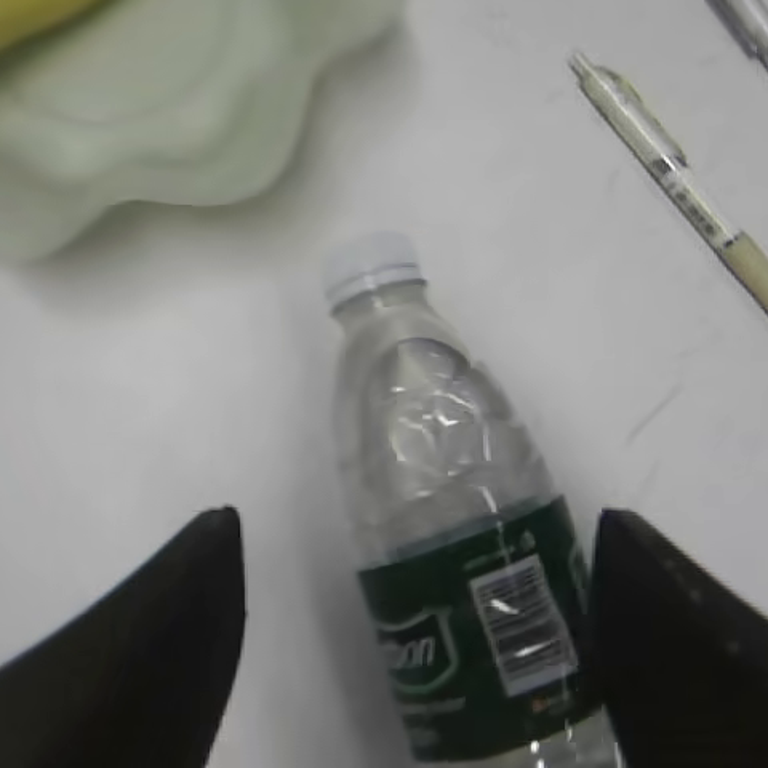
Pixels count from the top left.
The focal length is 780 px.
Where would the pen at (612, 95) land, top or bottom, once the image is given a quarter-turn clockwise?
bottom
In standard pixel coordinates, does the bottle at (469, 556) have a larger x-coordinate than the pen at (612, 95)?
no
